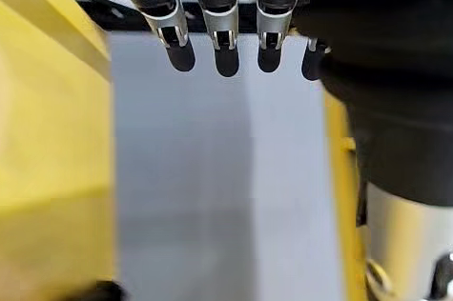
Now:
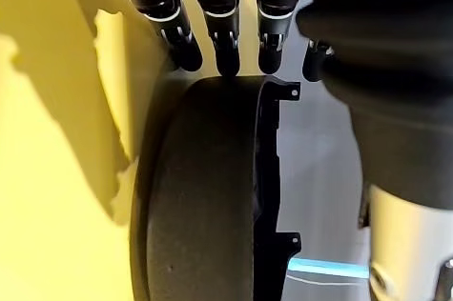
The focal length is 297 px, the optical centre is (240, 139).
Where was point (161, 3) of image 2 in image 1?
on the gripper
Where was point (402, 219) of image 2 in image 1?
on the gripper
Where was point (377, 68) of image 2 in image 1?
on the gripper
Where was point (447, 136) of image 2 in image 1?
on the gripper
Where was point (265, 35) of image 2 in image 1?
on the gripper
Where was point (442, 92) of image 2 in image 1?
on the gripper
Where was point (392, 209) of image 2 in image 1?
on the gripper
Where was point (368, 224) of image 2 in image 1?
on the gripper
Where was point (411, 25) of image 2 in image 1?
on the gripper
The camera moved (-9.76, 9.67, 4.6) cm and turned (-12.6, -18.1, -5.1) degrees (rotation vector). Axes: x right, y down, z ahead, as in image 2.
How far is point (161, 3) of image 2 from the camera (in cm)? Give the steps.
Same point in image 1: it moves with the camera, so can't triangulate
Estimated depth ≈ 11.4 cm
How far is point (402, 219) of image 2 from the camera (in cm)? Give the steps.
Same point in image 1: it moves with the camera, so can't triangulate
Estimated depth ≈ 6.6 cm
